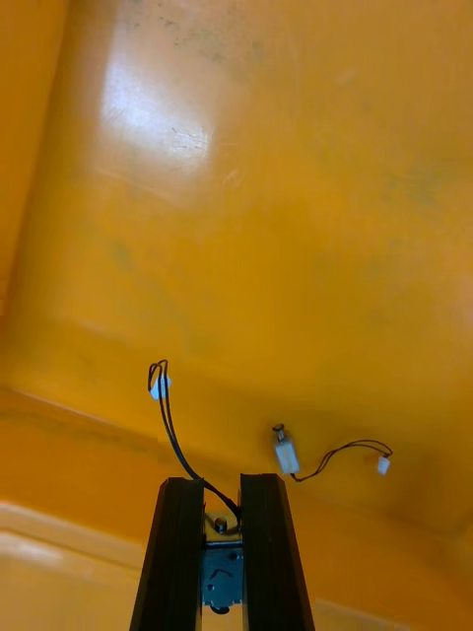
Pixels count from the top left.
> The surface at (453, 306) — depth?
The camera sees the surface at (453, 306) at a depth of 8.0 inches.
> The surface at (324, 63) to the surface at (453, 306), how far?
The estimated distance from the surface at (453, 306) to the surface at (324, 63) is 5.4 inches.
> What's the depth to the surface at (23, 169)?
The surface at (23, 169) appears at a camera distance of 7.1 inches.
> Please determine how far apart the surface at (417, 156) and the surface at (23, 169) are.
The surface at (23, 169) lies at a distance from the surface at (417, 156) of about 7.4 inches.
